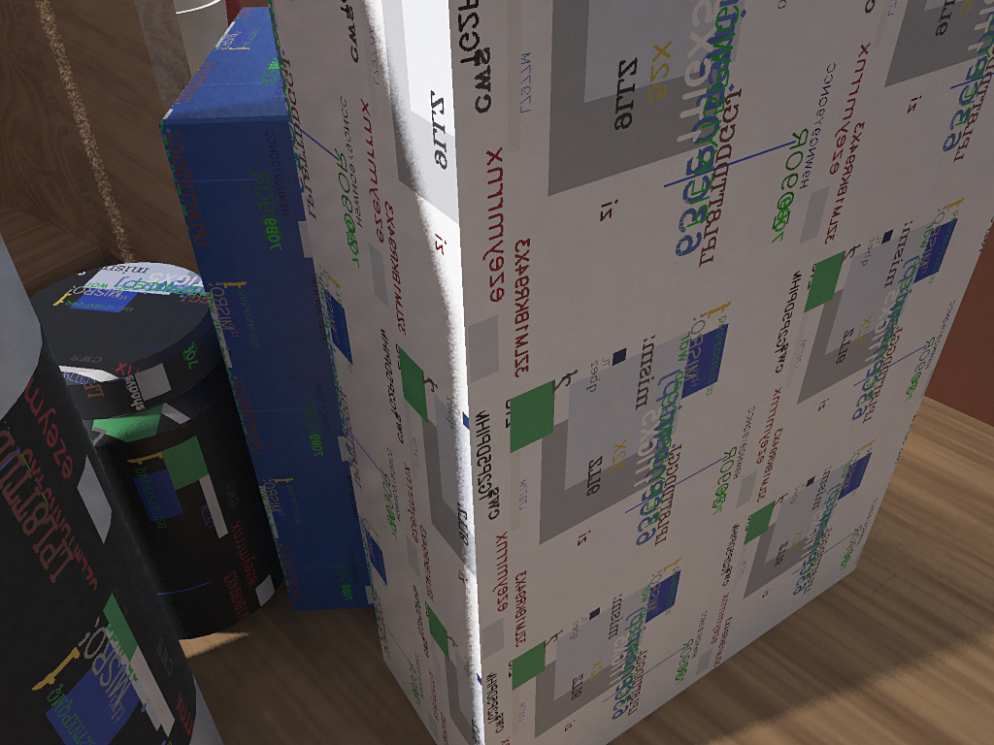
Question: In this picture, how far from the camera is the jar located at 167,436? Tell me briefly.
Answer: 21.2 cm.

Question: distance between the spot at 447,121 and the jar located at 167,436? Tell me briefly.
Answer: approx 14.4 cm

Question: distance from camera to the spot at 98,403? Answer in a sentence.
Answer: I'd estimate 20.2 cm.

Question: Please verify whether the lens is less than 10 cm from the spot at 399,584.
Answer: no

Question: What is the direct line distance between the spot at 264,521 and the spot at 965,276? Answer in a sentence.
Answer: That's roughly 21.0 cm.

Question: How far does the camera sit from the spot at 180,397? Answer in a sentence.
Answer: I'd estimate 21.5 cm.

